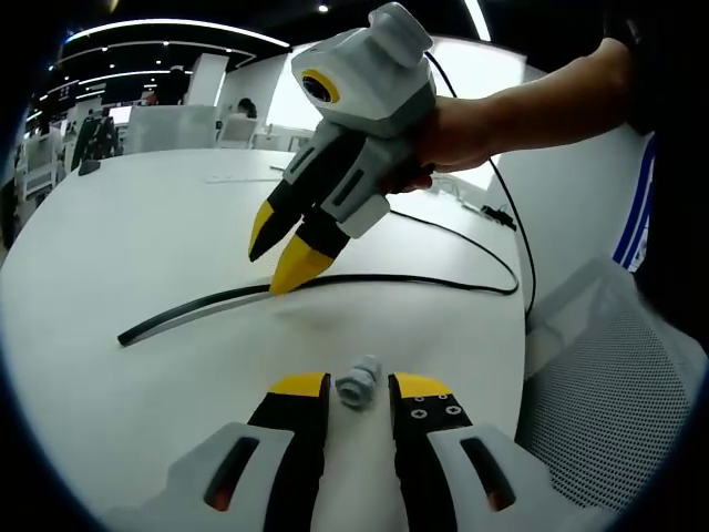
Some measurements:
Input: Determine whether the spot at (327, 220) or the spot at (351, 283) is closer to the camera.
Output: The spot at (327, 220).
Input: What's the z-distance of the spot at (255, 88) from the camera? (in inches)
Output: 150.8 in.
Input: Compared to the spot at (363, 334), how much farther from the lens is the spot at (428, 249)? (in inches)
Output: 8.3 in.
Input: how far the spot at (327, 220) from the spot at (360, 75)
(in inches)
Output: 3.5 in.
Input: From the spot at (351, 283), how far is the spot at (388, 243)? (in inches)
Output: 5.7 in.
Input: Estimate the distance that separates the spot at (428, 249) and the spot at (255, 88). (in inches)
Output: 232.9 in.
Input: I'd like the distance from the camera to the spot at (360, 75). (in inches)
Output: 3.4 in.
